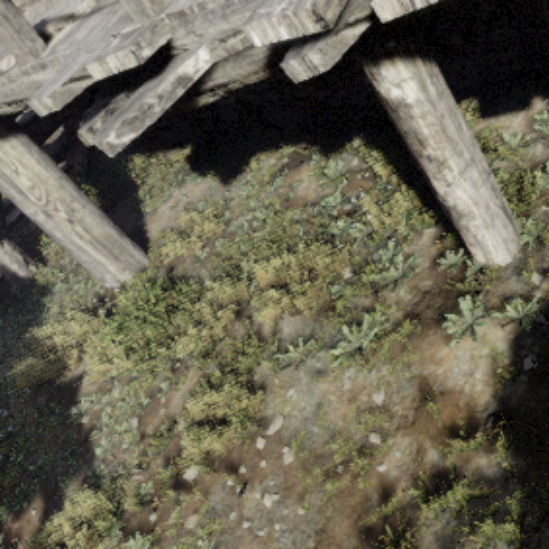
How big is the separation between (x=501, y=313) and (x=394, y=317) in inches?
34.2

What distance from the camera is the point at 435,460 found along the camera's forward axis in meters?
3.99

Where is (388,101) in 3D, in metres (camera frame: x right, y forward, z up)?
(0.74, 3.80, 1.11)

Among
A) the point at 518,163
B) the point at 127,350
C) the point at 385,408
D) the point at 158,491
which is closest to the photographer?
the point at 385,408

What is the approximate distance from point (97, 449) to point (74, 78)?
345cm

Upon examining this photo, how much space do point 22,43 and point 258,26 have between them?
117 inches

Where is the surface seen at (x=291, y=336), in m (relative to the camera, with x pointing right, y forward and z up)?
(0.18, 5.49, -0.51)

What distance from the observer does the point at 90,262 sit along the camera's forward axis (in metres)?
7.66

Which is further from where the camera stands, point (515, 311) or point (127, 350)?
point (127, 350)

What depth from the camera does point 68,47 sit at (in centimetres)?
483

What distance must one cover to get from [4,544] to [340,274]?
12.6 ft

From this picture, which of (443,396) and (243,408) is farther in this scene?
(243,408)

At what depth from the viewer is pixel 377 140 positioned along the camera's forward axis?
21.0 feet

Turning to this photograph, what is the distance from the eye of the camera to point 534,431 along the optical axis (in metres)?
3.60

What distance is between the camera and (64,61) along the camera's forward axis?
484 centimetres

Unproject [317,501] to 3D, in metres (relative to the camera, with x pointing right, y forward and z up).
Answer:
(0.32, 4.37, -1.49)

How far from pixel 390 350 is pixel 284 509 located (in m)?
1.32

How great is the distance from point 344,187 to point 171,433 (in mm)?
2838

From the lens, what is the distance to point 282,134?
306 inches

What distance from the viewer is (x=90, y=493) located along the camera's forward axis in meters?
5.57

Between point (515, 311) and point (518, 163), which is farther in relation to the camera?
point (518, 163)

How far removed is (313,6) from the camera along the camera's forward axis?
2.70 metres

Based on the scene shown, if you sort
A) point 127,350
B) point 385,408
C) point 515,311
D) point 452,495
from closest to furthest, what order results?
point 452,495
point 515,311
point 385,408
point 127,350
